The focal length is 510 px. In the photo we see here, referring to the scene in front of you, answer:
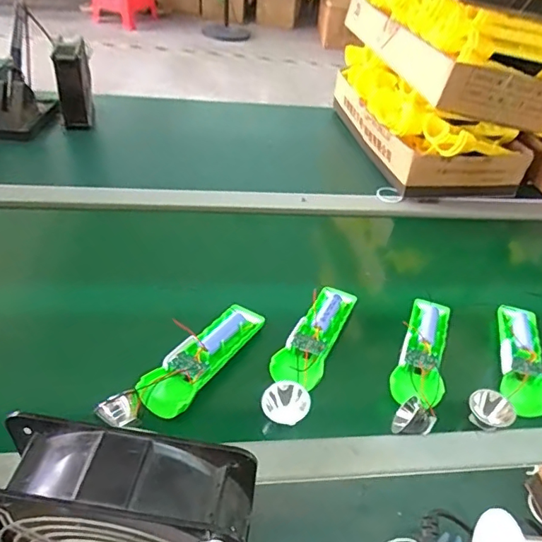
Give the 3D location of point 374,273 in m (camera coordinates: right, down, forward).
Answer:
(0.202, 0.015, 0.990)

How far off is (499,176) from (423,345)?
435 millimetres

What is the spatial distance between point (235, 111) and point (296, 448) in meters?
0.862

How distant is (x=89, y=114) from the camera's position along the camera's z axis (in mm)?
1029

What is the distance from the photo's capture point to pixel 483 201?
2.853 feet

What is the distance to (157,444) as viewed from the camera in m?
0.275

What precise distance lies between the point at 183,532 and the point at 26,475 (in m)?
0.097

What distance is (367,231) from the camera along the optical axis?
946mm

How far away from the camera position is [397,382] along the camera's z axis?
1.657 feet

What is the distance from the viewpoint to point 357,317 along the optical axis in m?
1.018

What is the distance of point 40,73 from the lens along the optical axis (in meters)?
1.094

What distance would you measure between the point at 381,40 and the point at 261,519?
0.832 meters

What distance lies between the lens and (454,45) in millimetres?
778

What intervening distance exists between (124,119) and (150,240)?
0.321m

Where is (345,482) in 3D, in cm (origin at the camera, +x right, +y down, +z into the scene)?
(6.6, 18.9, 42.1)

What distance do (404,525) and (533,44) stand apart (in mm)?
707

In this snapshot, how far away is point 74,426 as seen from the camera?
0.926 ft

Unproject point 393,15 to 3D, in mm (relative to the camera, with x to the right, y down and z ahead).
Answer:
(203, -407, 904)
